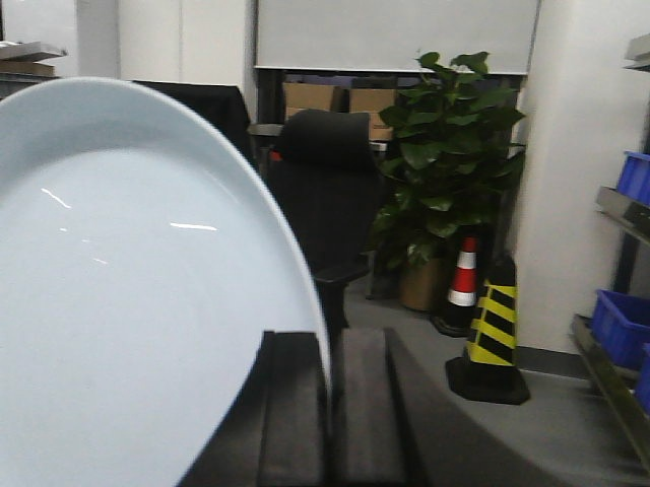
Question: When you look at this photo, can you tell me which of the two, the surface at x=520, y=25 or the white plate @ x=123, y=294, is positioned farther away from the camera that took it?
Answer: The farther one is the surface at x=520, y=25.

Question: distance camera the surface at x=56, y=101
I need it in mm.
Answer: Around 167 millimeters.

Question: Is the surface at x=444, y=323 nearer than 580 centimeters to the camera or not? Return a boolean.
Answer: True

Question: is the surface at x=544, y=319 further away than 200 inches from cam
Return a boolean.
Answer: False

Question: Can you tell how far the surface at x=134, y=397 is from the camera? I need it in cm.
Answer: The depth is 15.5 centimeters.

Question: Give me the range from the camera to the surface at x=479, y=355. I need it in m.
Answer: It's roughly 2.057 meters from the lens.

